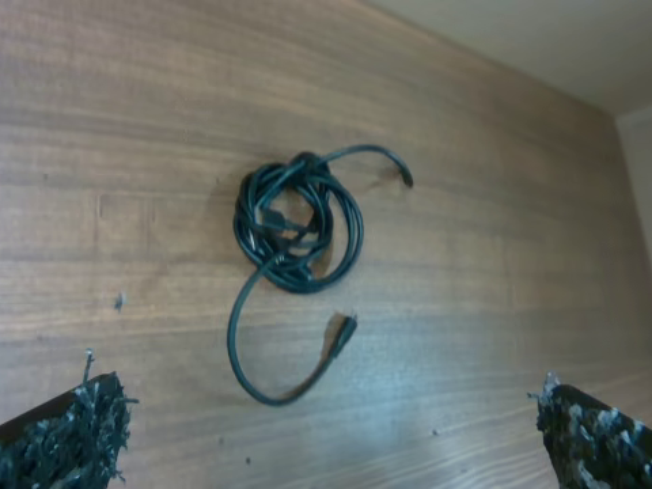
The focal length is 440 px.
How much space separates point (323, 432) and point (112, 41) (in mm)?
368

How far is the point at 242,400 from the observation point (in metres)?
0.347

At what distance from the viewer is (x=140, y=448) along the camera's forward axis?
0.303 metres

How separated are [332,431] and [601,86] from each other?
0.765m

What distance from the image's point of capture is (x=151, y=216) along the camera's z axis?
1.126ft

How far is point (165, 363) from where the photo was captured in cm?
32.4

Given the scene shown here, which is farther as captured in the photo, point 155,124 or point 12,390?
point 155,124

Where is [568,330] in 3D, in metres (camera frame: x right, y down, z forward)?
(0.348, 0.124, 0.617)

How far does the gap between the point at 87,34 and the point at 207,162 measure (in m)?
0.131

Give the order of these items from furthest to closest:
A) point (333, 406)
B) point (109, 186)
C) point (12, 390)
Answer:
point (333, 406) → point (109, 186) → point (12, 390)

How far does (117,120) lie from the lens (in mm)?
347

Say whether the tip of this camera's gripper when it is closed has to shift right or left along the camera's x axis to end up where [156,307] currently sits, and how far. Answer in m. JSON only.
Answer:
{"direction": "left", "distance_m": 0.127}

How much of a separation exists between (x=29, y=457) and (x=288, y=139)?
387 millimetres

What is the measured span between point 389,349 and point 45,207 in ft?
1.031

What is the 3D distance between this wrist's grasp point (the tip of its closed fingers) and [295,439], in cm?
29.7

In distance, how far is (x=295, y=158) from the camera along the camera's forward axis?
39.6 centimetres

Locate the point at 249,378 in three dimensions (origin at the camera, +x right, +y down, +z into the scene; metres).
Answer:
(-0.061, 0.107, 0.354)

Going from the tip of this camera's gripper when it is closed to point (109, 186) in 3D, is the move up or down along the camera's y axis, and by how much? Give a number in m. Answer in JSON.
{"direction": "up", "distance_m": 0.077}

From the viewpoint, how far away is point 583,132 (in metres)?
0.791

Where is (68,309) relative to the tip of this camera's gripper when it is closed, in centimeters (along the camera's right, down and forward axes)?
(-17.5, 0.9, 20.5)

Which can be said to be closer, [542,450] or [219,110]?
[219,110]

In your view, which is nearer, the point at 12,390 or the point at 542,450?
the point at 12,390

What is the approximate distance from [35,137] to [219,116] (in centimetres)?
14.2

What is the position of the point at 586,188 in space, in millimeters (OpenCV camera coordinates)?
(453, -98, 747)

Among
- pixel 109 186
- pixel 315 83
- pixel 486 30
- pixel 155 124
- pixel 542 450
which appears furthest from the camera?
pixel 486 30

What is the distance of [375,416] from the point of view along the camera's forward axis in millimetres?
409

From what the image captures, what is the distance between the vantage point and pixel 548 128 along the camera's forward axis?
2.364ft
